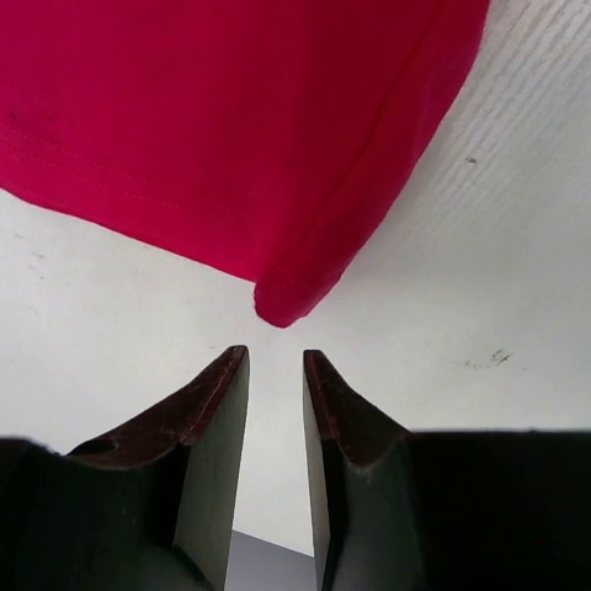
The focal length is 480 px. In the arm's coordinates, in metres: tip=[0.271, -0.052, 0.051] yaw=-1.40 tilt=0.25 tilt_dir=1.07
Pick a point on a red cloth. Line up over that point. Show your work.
Red cloth: pixel (244, 136)
Spot straight below the gripper: (292, 305)
Error right in the picture ≈ -0.015 m
Error up in the picture ≈ 0.056 m
Picture right, in the arm's axes = (cos(yaw), sin(yaw)) = (cos(-1.40), sin(-1.40)) = (0.170, -0.985)
Picture up, in the arm's axes = (-sin(yaw), cos(yaw)) = (0.985, 0.170)
Move = error right × picture right + error up × picture up = -0.015 × (0.170, -0.985) + 0.056 × (0.985, 0.170) = (0.053, 0.024) m
New position = tip + move = (0.271, -0.052) + (0.053, 0.024) = (0.324, -0.028) m
Length of the move = √(0.053² + 0.024²) = 0.058 m
Lined up to begin with (within 0.02 m)? 0.058 ≥ 0.02, so no
